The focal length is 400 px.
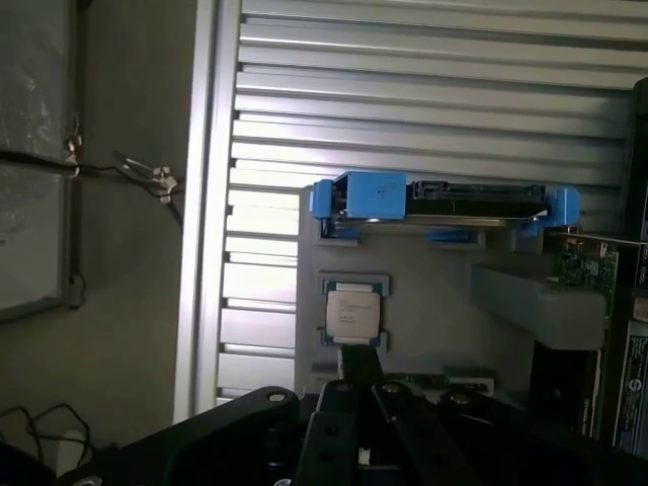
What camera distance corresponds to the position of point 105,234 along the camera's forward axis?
3.813 ft

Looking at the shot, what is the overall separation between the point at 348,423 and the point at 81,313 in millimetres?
1322

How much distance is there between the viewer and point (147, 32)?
1.110 metres

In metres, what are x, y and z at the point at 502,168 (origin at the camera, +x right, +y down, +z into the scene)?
(0.151, -0.067, 0.334)

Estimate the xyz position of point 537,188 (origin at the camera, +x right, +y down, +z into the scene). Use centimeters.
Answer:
(9.8, -2.7, 18.1)

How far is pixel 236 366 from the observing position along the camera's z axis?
1.139 feet

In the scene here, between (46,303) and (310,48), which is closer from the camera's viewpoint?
(310,48)

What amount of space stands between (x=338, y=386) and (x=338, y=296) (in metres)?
0.212

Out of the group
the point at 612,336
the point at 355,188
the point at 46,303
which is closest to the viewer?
the point at 355,188

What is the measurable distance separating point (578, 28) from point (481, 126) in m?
0.112

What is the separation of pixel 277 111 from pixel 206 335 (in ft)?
0.662

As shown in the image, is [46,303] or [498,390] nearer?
[498,390]

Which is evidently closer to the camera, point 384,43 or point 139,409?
point 384,43

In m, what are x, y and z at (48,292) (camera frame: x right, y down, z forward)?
(-0.747, 0.120, 1.071)

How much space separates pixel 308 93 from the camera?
0.335 metres

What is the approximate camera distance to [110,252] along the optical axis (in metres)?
1.165

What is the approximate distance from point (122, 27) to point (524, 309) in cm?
130.0

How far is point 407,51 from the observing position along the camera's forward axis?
1.088 ft

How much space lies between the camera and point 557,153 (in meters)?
0.333

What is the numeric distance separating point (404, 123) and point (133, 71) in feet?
3.487

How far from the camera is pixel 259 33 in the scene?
0.333 m

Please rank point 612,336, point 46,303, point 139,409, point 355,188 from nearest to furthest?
1. point 355,188
2. point 612,336
3. point 46,303
4. point 139,409

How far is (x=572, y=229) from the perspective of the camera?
277 mm
